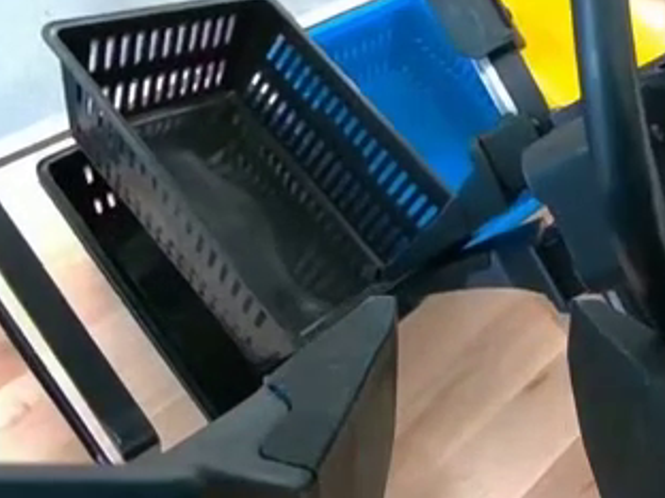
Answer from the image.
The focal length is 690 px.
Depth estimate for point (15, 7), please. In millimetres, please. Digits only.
1451
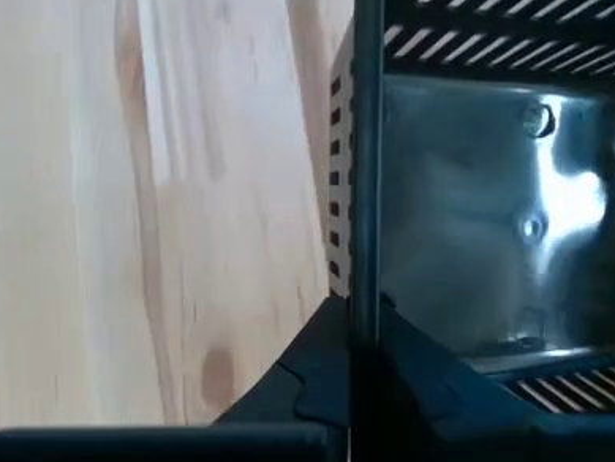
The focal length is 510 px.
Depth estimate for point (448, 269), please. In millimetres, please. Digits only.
185
